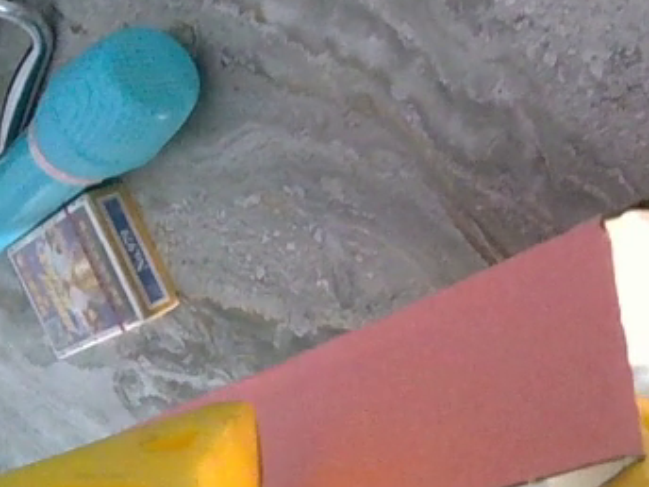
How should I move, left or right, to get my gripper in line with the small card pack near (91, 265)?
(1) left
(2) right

1

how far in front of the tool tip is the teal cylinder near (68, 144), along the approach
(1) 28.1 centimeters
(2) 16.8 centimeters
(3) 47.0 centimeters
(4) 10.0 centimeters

2

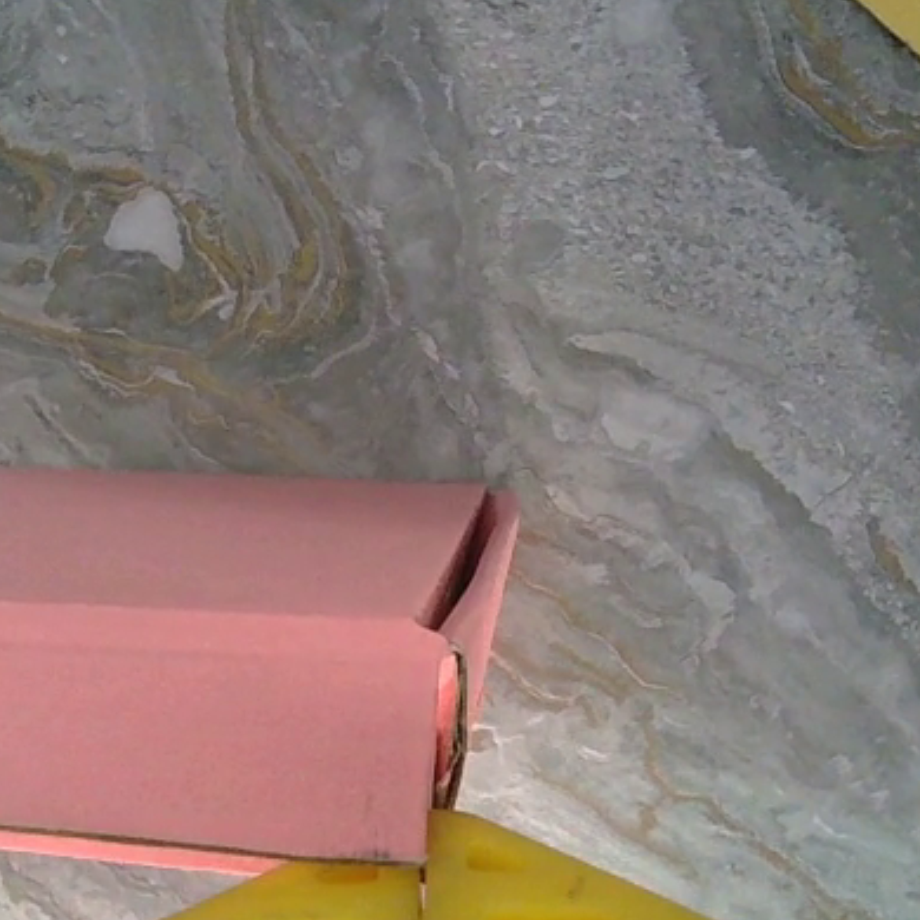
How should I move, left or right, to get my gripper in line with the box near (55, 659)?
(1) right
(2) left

2

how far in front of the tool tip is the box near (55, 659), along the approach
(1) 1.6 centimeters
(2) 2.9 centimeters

1

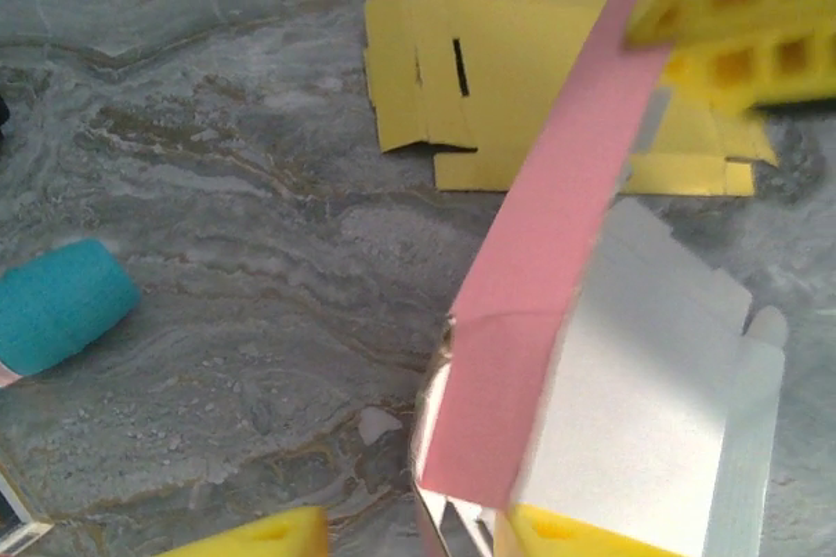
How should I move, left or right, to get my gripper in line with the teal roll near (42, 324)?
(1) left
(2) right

1

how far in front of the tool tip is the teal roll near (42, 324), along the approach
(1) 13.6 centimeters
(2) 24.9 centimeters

1

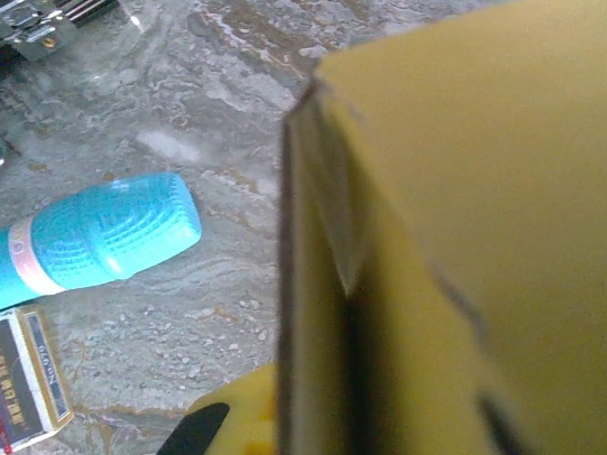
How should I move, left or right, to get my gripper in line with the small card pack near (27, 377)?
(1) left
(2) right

1

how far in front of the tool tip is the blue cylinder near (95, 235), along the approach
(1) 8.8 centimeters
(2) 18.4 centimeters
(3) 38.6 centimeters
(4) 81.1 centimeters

1

